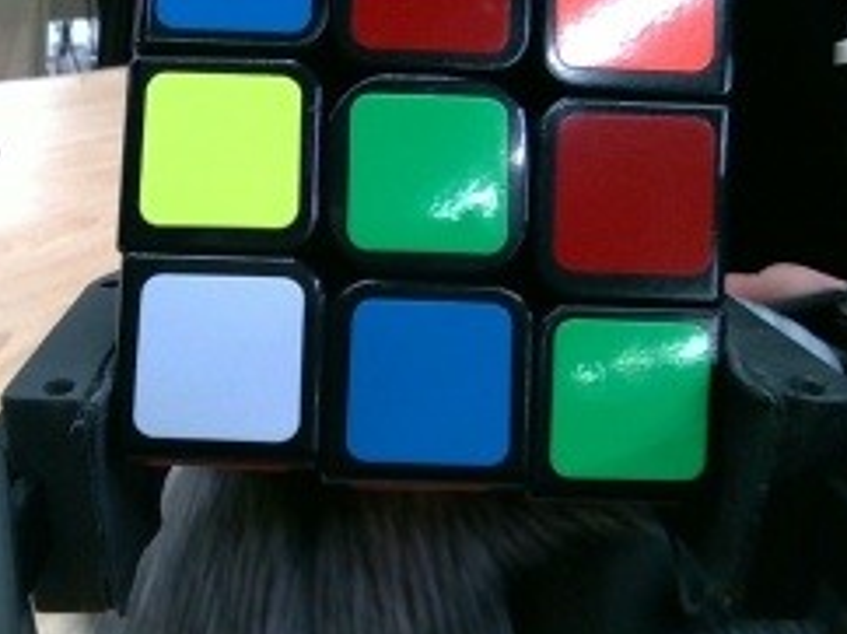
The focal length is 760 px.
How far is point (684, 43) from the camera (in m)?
0.076
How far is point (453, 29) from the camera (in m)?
0.076
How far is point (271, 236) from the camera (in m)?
0.078
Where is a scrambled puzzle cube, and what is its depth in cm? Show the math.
Location: (425, 134)
Endpoints: (125, 175), (720, 199)
Span in pixels = sqrt((720 - 125)**2 + (199 - 175)**2) = 595 px
Physical span ~ 6.1 cm
Distance = focal length * physical span / span in pixels = 760 * 6.1 / 595 = 7.8 cm
